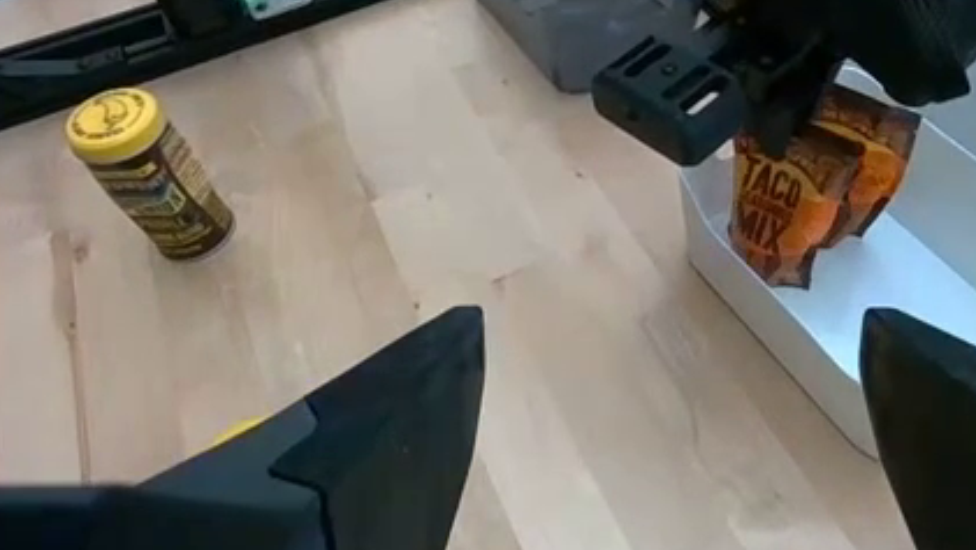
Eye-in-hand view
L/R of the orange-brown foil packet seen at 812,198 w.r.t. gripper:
right
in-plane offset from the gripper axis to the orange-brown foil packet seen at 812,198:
10 cm to the right / 7 cm down
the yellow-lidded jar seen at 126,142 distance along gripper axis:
29 cm
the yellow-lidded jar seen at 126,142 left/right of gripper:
left
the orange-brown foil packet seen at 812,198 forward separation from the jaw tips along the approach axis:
26 cm
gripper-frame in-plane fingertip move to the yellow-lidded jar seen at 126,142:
27 cm to the left / 5 cm down
